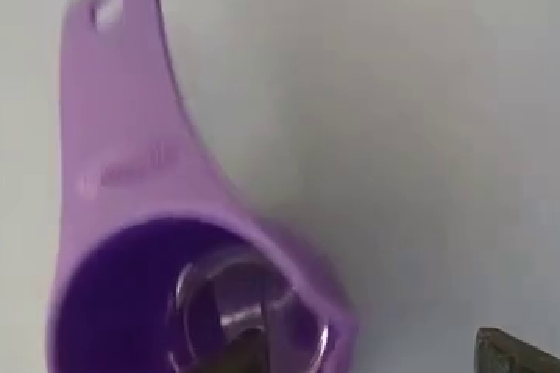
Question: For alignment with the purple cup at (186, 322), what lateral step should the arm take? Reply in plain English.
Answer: From here, 5.2 cm to the left.

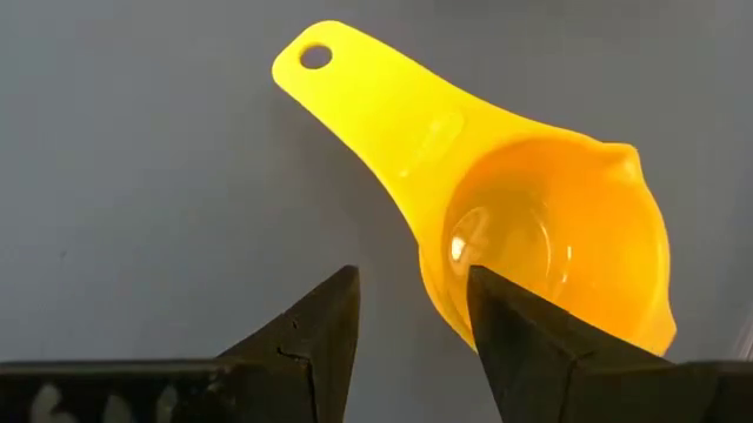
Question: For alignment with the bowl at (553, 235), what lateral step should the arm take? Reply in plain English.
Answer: From here, 4.8 cm to the right.

